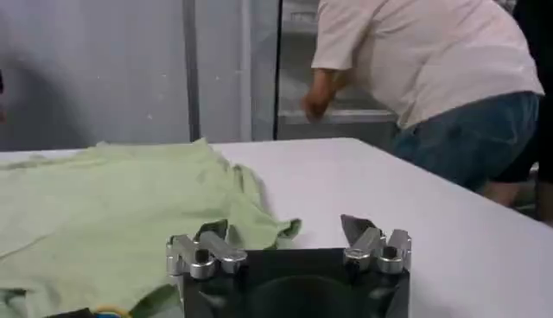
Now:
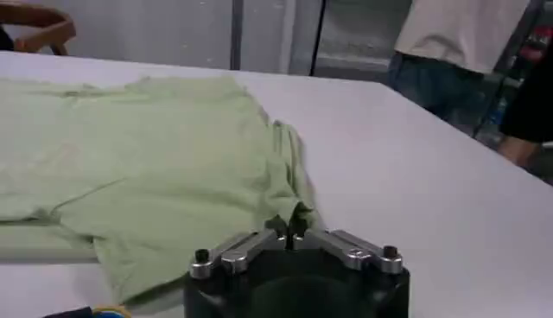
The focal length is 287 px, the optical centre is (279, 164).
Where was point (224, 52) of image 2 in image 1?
[182, 122]
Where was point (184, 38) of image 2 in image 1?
[138, 113]
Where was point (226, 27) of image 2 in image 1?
[183, 97]
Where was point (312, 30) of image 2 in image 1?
[270, 91]
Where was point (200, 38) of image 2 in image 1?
[156, 111]
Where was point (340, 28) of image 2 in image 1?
[297, 86]
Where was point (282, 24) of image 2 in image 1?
[239, 89]
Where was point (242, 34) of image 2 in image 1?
[200, 102]
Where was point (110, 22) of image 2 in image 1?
[54, 106]
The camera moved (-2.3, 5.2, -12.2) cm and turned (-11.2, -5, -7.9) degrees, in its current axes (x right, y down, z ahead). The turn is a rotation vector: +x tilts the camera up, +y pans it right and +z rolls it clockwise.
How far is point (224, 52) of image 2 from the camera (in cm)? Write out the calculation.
Same point in image 1: (182, 122)
Lens distortion: small
Without the rotation = (182, 122) rotated by (11.2, 5, 7.9) degrees = (216, 52)
Disparity in x = 216 - 224 = -8 px, too small to triangulate
Estimated depth ≈ 179.8 cm
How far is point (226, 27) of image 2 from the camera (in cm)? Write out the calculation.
Same point in image 1: (183, 97)
Lens distortion: small
Without the rotation = (183, 97) rotated by (11.2, 5, 7.9) degrees = (219, 25)
Disparity in x = 219 - 226 = -7 px, too small to triangulate
Estimated depth ≈ 172.5 cm
